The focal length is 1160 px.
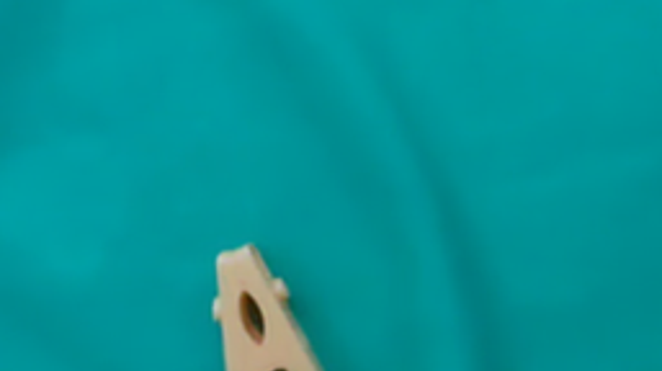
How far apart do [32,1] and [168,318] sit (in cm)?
7.9

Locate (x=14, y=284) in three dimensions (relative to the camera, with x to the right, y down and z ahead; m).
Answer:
(-0.073, 0.023, 0.268)

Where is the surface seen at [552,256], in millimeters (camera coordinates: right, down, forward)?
(49, 16, 263)

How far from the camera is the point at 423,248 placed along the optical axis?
0.264 m

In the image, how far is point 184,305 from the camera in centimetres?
26.7

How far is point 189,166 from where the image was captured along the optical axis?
26.5 cm

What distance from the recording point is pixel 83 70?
265mm

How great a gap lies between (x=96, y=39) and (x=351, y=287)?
8.1cm

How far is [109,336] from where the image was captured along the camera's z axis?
268 mm

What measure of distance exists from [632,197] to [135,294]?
4.49 inches

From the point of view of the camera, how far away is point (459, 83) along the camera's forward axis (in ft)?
0.859

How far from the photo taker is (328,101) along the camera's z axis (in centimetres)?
26.3

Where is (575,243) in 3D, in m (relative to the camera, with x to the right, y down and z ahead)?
(0.054, 0.013, 0.262)

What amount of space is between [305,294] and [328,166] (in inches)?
1.16

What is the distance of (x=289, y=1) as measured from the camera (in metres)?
0.262

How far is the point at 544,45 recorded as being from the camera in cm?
26.0

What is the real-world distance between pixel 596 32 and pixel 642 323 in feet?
0.214

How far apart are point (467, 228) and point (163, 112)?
74 millimetres
